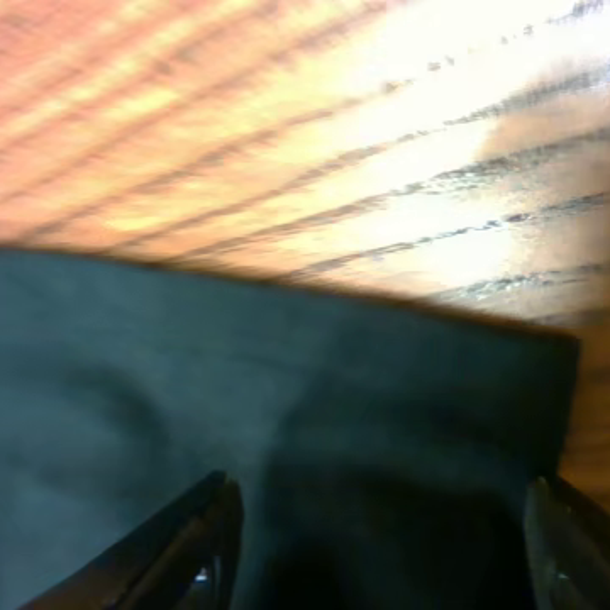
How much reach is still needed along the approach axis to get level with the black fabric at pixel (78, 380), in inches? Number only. 1.4
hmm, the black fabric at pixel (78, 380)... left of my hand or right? left
